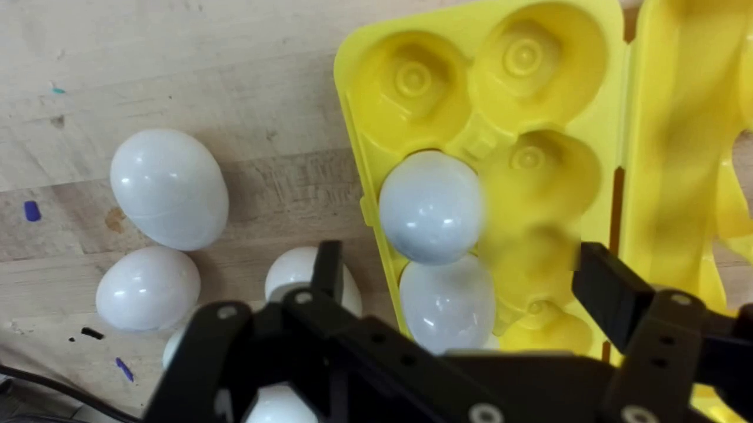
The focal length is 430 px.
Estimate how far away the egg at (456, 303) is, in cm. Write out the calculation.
Actual size ≈ 4.1 cm
Edge pixels: (402, 311), (494, 298)
Size in the image = √((494 − 402)² + (311 − 298)²) = 93 px
Distance = focal length × actual size / size in the image = 430 × 4.1 / 93 = 19.0 cm
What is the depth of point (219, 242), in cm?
24.6
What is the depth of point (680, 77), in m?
0.18
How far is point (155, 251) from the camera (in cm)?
23.2
